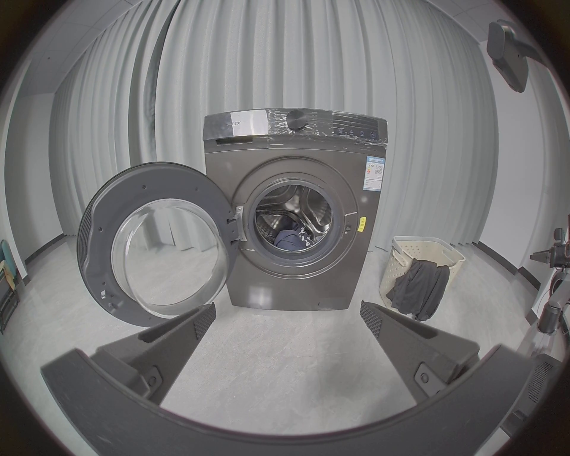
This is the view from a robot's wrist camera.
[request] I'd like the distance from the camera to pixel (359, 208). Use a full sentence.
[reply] Seen from the camera, pixel (359, 208) lies at a depth of 48.9 cm.
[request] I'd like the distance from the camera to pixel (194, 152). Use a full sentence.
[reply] Seen from the camera, pixel (194, 152) lies at a depth of 93.9 cm.
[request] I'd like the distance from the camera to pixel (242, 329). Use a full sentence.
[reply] Seen from the camera, pixel (242, 329) lies at a depth of 60.9 cm.
